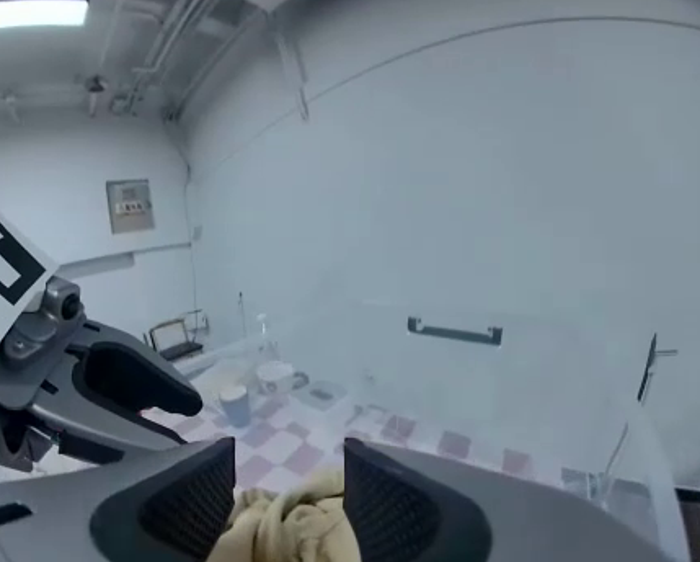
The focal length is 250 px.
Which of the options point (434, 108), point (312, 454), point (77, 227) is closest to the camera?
point (312, 454)

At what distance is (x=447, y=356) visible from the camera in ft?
1.552

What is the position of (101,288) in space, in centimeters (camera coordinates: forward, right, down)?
(163.8, -235.6, -2.8)

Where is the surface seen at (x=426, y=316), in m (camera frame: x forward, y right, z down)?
(0.477, 0.149, 0.064)

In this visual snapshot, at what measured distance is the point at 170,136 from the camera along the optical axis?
7.125ft

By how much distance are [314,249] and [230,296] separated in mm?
1193

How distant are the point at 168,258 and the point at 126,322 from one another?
2.737ft

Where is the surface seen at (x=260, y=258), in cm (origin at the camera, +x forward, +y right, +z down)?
(191.8, -71.8, -19.4)

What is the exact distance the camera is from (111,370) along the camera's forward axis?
0.122 metres

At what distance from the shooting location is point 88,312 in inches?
59.60

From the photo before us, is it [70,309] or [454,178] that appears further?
[454,178]

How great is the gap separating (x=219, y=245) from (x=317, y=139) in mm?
1424

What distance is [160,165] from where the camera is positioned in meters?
2.107

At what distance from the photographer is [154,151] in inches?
80.03

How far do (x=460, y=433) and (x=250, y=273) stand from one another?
1.954m

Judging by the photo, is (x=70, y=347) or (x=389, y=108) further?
(x=389, y=108)

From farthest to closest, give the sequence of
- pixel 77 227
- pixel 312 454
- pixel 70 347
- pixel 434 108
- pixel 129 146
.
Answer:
pixel 129 146, pixel 77 227, pixel 434 108, pixel 312 454, pixel 70 347

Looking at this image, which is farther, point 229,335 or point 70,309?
point 229,335

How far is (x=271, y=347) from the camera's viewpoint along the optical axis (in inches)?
28.63

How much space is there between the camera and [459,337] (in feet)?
1.485

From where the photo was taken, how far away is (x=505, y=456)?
40.4 cm

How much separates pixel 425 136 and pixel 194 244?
248.4 cm

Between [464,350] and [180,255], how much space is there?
9.339ft
